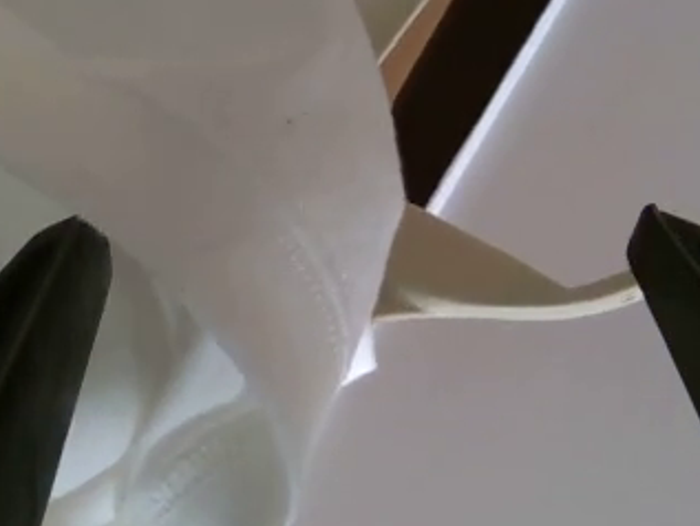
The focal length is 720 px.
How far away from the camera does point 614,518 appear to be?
0.502 meters

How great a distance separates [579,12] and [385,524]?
0.456 m

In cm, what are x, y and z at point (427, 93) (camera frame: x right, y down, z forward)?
(7.2, -15.7, 66.7)

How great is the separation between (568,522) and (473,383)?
124 mm

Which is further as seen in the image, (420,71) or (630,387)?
(420,71)

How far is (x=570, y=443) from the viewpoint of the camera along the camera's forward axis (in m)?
0.529

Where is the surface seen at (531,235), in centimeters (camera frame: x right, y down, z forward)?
(14.6, -2.2, 58.2)

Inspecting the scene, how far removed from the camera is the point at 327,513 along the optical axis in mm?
626

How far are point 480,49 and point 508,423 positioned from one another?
0.327 m

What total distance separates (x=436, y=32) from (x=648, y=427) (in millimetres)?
391

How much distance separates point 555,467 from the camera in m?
0.531

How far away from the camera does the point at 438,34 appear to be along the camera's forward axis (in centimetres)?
67.1

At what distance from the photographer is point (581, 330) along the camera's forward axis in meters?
0.543

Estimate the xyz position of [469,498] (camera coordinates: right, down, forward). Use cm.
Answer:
(9.3, 18.4, 56.1)

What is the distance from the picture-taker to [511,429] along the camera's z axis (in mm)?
555

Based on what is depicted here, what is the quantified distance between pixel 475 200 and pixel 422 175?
59 millimetres

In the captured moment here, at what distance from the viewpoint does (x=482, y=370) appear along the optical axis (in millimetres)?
578

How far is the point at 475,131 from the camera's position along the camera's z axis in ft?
2.067

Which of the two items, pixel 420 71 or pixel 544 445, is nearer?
pixel 544 445

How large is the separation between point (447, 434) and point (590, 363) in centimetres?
12.8

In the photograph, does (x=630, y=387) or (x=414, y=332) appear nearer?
(x=630, y=387)
